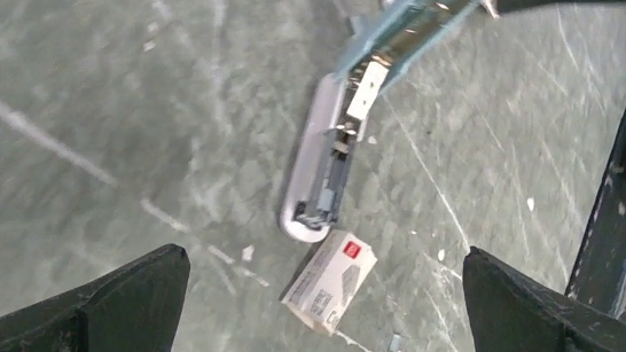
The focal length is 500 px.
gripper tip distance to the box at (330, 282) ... 132 millimetres
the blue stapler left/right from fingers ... Right 22 millimetres
